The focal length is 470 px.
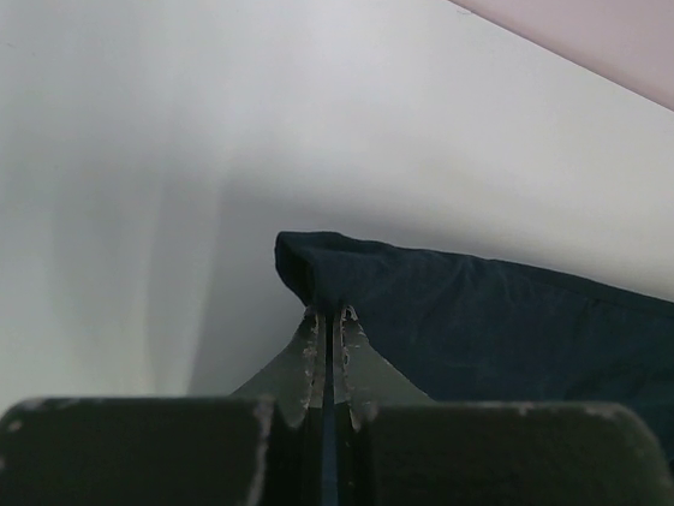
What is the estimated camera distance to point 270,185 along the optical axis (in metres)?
0.22

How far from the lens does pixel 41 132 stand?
18.2 cm

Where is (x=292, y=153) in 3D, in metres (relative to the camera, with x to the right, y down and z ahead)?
(-0.022, -0.048, 0.226)

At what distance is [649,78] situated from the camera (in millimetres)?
321

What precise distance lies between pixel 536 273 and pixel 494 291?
1.59 inches

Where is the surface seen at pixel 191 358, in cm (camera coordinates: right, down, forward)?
(-6.6, 4.7, 21.0)

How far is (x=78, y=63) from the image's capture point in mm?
186

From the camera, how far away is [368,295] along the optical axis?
0.672ft

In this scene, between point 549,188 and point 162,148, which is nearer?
point 162,148

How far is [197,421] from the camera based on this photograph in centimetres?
3.4

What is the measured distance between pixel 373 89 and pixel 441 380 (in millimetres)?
153

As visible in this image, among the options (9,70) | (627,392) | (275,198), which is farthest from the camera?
(627,392)

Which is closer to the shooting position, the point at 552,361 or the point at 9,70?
the point at 9,70

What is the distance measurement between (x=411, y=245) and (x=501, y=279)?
0.168ft

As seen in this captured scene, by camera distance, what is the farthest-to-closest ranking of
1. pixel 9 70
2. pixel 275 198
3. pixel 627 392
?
pixel 627 392 → pixel 275 198 → pixel 9 70

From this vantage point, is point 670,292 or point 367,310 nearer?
point 367,310

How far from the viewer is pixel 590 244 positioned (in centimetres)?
32.0

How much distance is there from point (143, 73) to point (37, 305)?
4.09 inches

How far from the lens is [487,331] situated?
248mm

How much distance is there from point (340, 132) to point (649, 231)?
0.26m

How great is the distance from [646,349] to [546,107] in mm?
169

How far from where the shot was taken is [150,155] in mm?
199

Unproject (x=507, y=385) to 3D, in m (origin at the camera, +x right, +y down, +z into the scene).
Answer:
(0.094, 0.073, 0.259)
